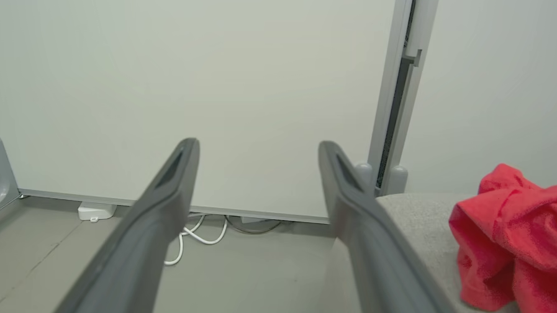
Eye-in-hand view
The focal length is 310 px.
What is the distance between the camera and the pale panel located at <176, 36> in inches? Tell me briefly. -> Depth: 23.9in.
What's the depth of the surface at <485, 51> in this frame in inches? Tell me briefly. -> The depth is 23.0in.
Ranking the surface at <518, 92> and the surface at <400, 197> by distance from the camera, which comes out farther? Tell me briefly. -> The more distant is the surface at <518, 92>.
